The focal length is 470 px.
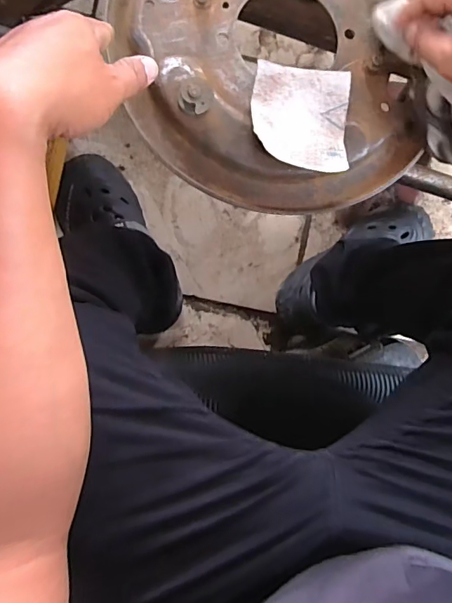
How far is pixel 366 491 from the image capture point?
37.8 centimetres

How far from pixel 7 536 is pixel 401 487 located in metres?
0.28

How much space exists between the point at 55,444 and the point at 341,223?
62.6 cm

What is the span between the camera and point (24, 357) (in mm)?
223

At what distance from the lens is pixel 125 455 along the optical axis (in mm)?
315

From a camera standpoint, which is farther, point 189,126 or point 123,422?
point 189,126

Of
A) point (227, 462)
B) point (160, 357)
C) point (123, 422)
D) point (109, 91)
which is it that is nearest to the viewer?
point (109, 91)

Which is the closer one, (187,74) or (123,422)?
(123,422)

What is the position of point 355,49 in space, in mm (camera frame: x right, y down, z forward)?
(114, -223, 392)

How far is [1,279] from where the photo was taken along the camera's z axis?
219mm

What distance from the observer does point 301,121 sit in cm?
38.4

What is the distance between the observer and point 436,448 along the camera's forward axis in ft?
1.24

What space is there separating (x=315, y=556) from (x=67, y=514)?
20.2cm

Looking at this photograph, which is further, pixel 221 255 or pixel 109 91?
pixel 221 255

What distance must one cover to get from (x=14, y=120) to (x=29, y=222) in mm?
48

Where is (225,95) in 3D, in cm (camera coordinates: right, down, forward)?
(0.0, -17.3, 37.7)

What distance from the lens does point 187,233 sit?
740mm

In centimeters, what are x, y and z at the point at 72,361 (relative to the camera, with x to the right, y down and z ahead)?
(-7.9, 3.0, 24.9)

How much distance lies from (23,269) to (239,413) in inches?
17.16

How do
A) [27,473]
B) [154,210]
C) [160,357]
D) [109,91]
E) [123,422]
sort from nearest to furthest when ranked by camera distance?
1. [27,473]
2. [109,91]
3. [123,422]
4. [160,357]
5. [154,210]

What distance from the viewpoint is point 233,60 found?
0.38 m

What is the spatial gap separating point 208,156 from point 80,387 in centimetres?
22.1

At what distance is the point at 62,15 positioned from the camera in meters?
0.25
